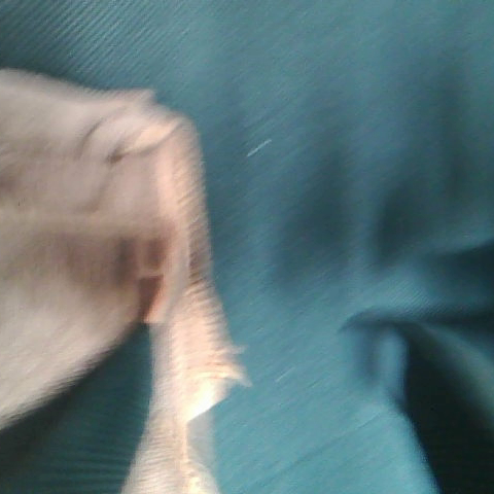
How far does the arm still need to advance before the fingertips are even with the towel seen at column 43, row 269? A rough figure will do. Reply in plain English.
It's 0.05 metres.

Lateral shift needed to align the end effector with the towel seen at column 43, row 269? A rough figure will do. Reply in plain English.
0.07 metres to the left, roughly.

